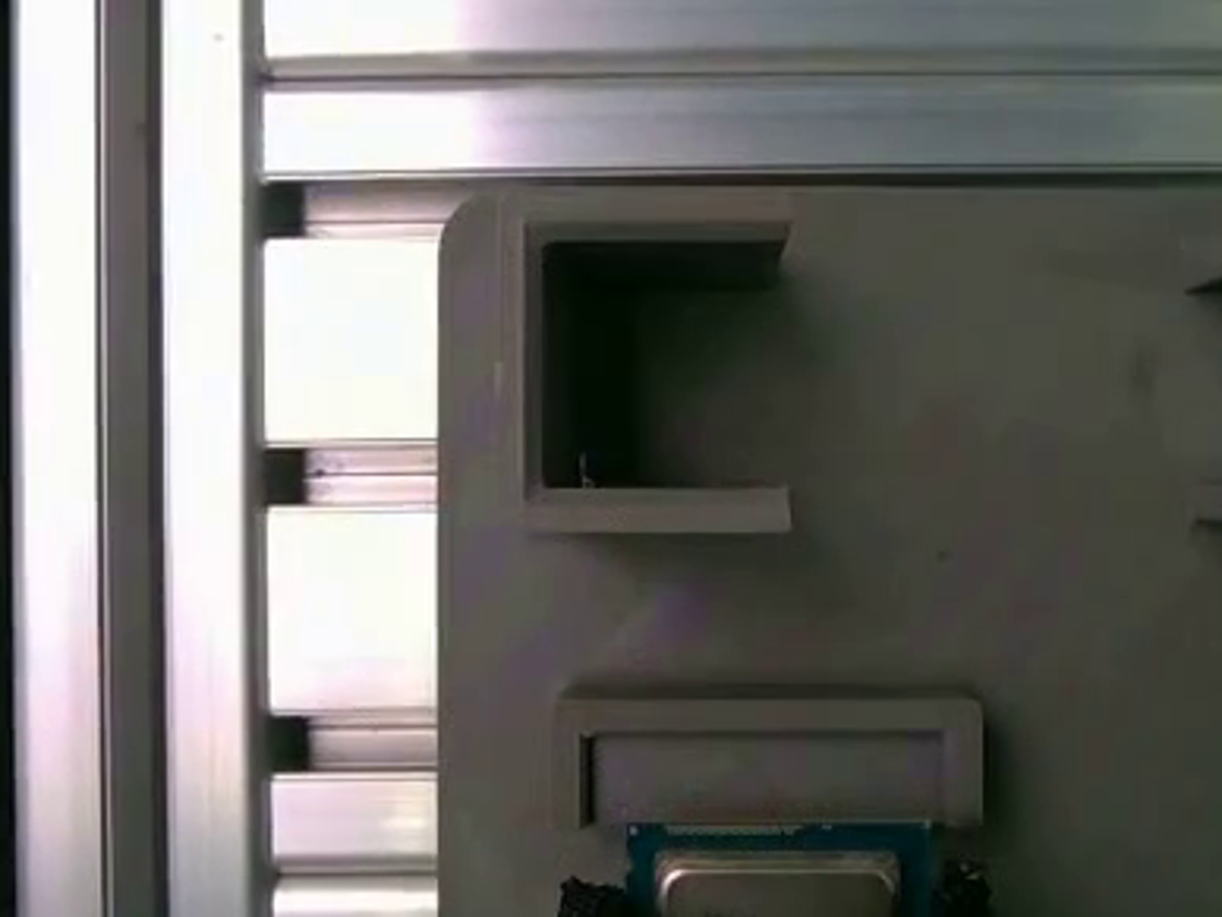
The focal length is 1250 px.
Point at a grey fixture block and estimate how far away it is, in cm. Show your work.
Location: (675, 757)
Edge pixels: (555, 759), (981, 759)
Apparent size = 981 - 555 = 426 px
Real size ≈ 5.7 cm
Distance = focal length × real size / apparent size = 1250 × 5.7 / 426 = 16.7 cm
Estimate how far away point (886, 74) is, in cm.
18.8
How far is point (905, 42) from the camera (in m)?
0.188
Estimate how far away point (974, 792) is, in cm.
16.8
